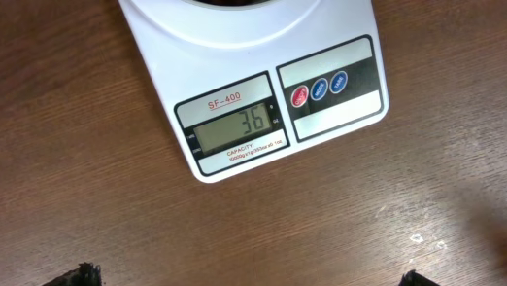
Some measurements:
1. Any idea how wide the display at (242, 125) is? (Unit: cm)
1.8 cm.
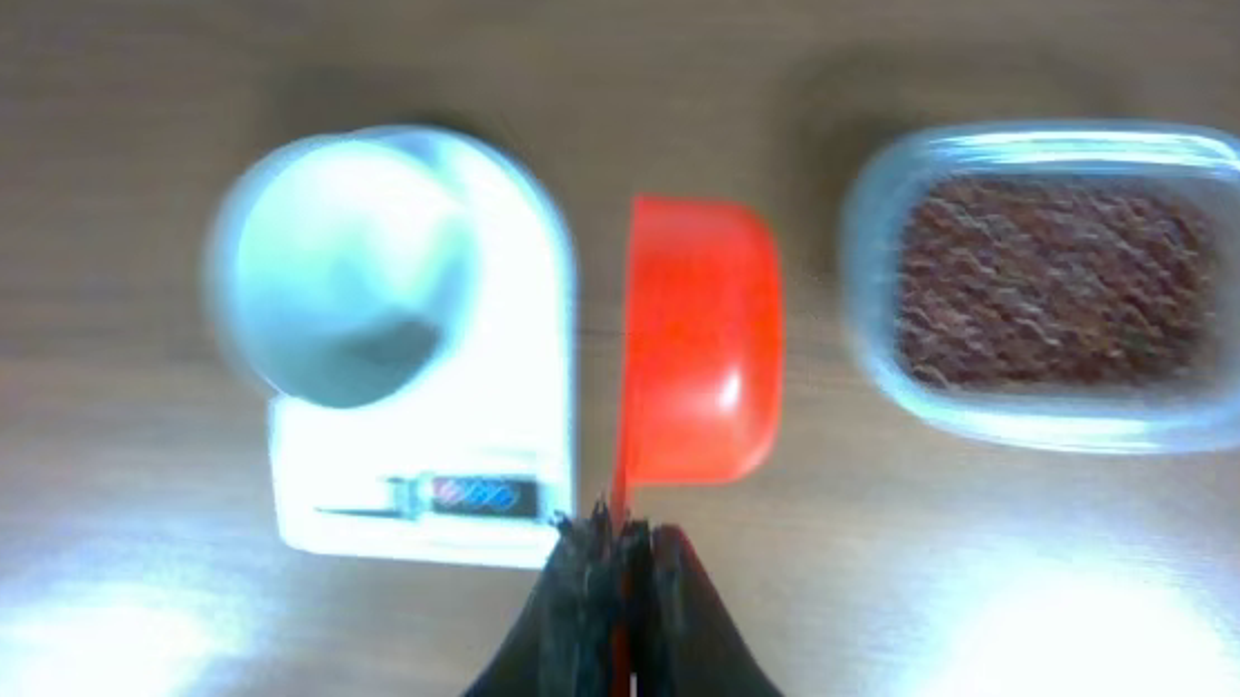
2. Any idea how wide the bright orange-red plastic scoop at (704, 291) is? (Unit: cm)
2.7 cm.
